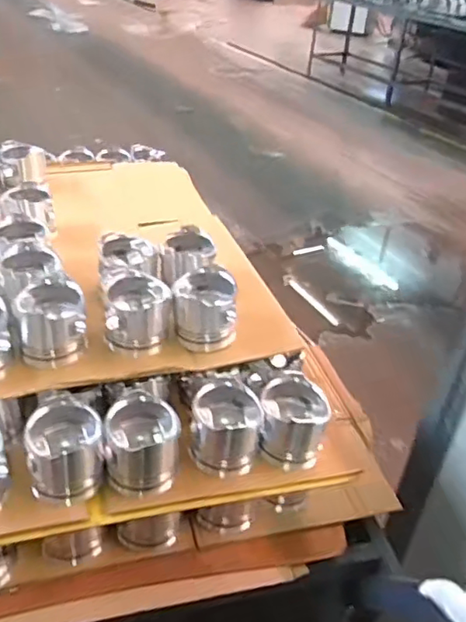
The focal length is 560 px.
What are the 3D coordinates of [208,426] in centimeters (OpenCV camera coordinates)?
(-3.3, 13.9, 71.3)

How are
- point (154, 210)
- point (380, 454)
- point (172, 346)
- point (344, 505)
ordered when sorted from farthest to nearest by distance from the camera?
1. point (380, 454)
2. point (154, 210)
3. point (344, 505)
4. point (172, 346)

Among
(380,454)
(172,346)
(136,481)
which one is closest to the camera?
(136,481)

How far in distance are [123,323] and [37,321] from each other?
107mm

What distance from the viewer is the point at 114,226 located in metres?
1.096

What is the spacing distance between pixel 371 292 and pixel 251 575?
1.816 metres

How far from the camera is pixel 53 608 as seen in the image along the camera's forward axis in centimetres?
72.5

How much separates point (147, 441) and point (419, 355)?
5.309ft

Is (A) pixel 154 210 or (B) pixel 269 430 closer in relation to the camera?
(B) pixel 269 430

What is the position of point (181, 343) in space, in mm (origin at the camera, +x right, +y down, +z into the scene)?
(-75, 43, 798)

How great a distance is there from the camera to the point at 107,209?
1.136 metres

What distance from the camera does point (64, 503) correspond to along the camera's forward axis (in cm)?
69.3

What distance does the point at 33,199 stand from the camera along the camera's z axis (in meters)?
0.961

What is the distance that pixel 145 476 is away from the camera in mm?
708

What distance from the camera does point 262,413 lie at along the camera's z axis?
2.427ft

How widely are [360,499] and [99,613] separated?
385 millimetres

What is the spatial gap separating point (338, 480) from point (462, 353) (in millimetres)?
316

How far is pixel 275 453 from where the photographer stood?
29.94 inches

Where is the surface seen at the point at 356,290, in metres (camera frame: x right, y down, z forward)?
(0.534, -0.100, 2.522)

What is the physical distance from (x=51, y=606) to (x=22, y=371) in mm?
287

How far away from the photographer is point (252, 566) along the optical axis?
779 mm

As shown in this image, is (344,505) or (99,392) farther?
(344,505)
